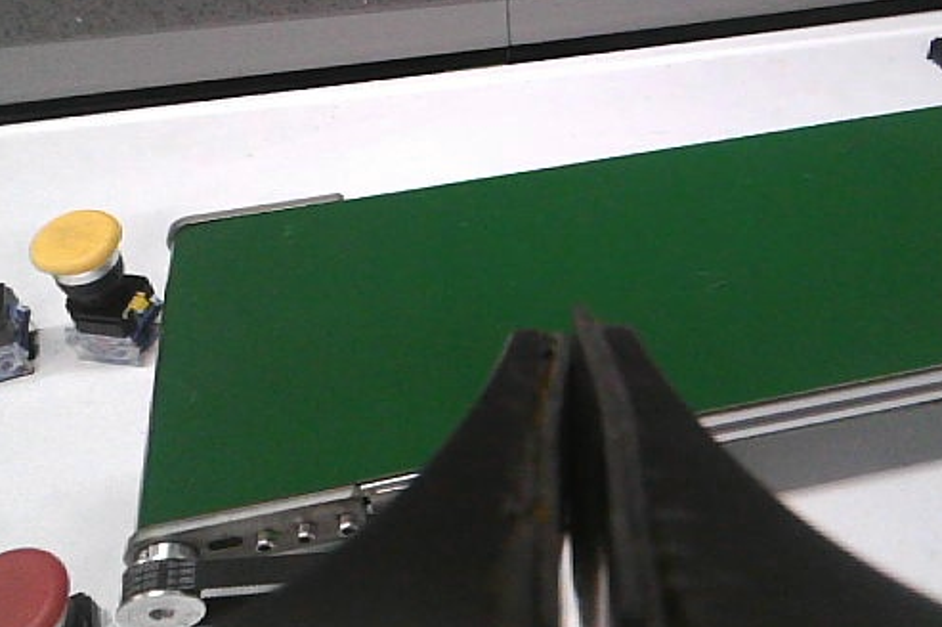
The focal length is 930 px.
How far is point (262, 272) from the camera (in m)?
0.411
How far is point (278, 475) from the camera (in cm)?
34.0
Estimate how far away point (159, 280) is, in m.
0.501
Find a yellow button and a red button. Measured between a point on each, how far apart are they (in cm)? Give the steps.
Yellow button: pixel (77, 241), depth ~ 41.8 cm
Red button: pixel (10, 601), depth ~ 30.3 cm
Difference across the image ~ 11.4 cm
Depth difference = 41.8 - 30.3 = 11.5 cm
Distance = sqrt(difference across the image**2 + depth difference**2) = sqrt(11.4**2 + 11.5**2) = 16.2 cm
